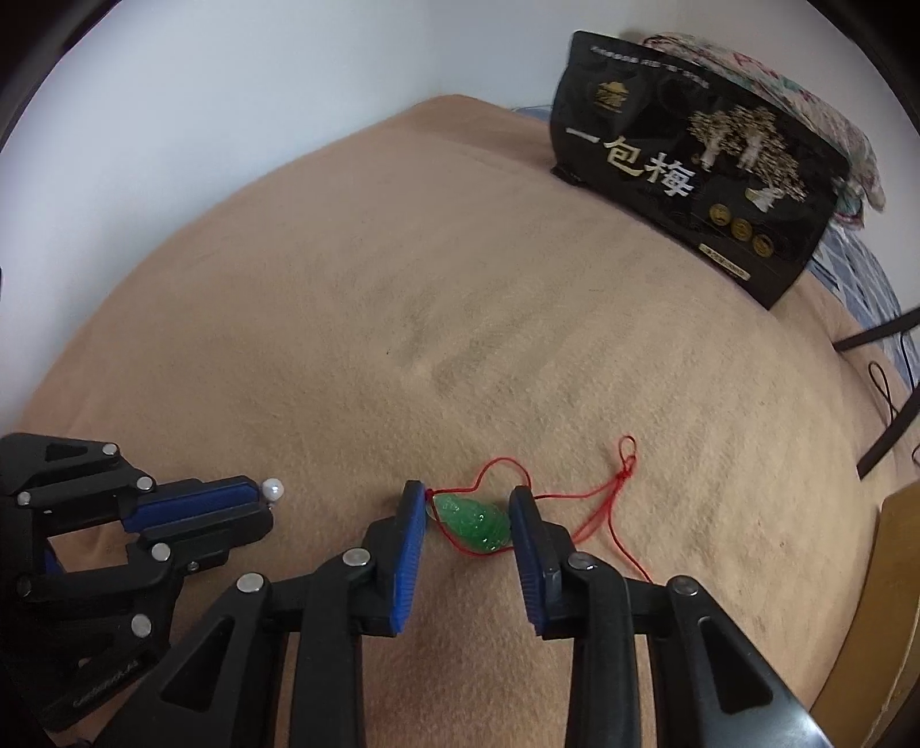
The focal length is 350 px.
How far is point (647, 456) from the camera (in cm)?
13.7
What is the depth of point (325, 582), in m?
0.068
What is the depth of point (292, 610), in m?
0.063
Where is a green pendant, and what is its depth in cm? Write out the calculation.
Pixel: (480, 526)
Edge pixels: (464, 546), (476, 500)
Size in the image = sqrt((476 - 464)^2 + (546 - 500)^2) = 48 px
True size ≈ 1.7 cm
Distance = focal length * true size / size in the image = 350 * 1.7 / 48 = 12.4 cm
